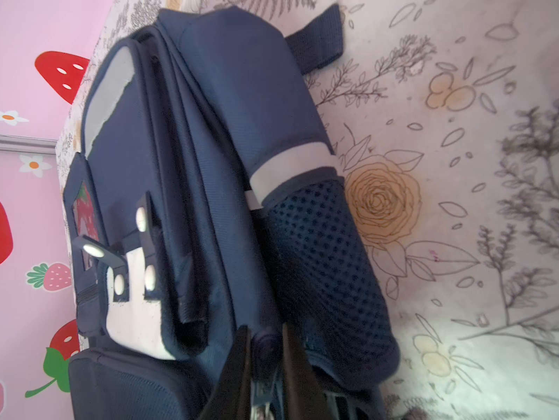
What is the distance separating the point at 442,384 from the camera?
0.363ft

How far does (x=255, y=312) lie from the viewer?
105 mm

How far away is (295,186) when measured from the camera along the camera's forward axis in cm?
9.5

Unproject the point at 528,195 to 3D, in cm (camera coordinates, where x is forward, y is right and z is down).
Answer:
(9.0, 9.0, -0.5)

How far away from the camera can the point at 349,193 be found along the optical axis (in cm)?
12.9

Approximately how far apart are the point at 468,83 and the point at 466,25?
0.071 ft

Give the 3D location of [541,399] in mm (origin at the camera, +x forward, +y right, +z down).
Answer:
(93, 95, 65)

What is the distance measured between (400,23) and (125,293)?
0.222 meters

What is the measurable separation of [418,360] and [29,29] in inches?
23.82

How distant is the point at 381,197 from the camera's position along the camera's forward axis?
0.120m

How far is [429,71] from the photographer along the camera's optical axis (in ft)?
0.343

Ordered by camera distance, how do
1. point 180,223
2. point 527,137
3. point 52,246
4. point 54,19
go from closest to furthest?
point 527,137, point 180,223, point 54,19, point 52,246

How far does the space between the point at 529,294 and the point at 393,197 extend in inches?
2.21

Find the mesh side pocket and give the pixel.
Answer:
[328,272]

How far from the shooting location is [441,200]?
10.6cm

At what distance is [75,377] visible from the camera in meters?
0.211

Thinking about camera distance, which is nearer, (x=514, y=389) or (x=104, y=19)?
(x=514, y=389)

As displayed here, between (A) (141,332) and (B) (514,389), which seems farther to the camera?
(A) (141,332)
